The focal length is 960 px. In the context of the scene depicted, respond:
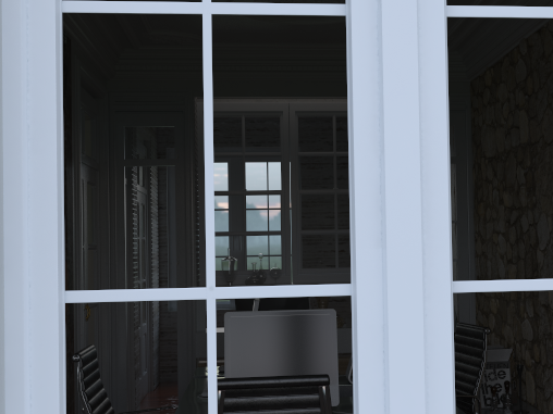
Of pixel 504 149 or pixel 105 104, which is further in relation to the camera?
pixel 105 104

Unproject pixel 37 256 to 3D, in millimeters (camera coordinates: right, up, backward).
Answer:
(-436, -92, -1829)

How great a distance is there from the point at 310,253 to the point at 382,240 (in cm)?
598

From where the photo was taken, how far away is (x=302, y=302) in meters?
5.73

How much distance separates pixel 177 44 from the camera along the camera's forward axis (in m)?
7.19

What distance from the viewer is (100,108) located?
7321 millimetres

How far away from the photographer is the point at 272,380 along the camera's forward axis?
3485 mm

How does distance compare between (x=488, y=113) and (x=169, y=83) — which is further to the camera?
(x=169, y=83)

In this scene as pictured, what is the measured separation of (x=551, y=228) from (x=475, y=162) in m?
2.00

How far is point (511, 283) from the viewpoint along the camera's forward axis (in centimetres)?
187

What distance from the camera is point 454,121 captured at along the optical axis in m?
7.52

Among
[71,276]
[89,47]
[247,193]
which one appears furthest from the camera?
[247,193]

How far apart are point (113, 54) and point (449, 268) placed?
18.4 feet

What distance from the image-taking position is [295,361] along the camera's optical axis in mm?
4145

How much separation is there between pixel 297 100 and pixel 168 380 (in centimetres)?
454

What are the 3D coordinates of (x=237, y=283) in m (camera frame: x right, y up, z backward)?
(-0.30, -0.61, -7.76)

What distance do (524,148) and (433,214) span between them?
14.6 ft

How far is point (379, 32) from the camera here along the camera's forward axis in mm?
1855

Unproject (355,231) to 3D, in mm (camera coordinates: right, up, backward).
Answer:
(152, -48, -1844)

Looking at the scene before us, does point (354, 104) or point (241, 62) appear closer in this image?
point (354, 104)

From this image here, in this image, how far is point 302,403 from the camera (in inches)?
139

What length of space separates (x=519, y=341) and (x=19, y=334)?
4.91 meters

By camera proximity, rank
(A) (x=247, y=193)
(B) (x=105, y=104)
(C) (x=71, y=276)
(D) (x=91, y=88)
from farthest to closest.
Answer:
1. (A) (x=247, y=193)
2. (B) (x=105, y=104)
3. (D) (x=91, y=88)
4. (C) (x=71, y=276)
